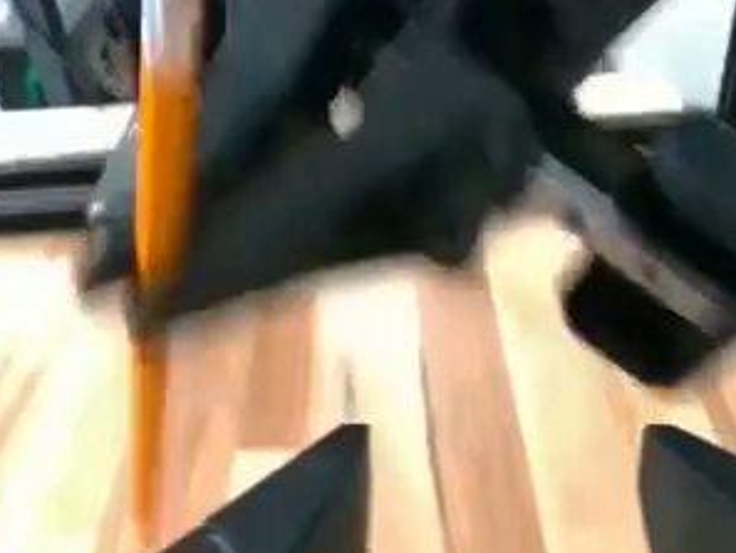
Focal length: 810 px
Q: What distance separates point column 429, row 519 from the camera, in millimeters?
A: 336mm
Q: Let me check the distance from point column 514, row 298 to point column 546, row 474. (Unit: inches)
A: 5in
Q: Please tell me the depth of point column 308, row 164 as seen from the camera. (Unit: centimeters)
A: 16cm
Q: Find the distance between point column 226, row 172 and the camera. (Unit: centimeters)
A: 16cm
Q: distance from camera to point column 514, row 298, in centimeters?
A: 45cm
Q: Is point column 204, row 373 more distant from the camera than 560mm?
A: no
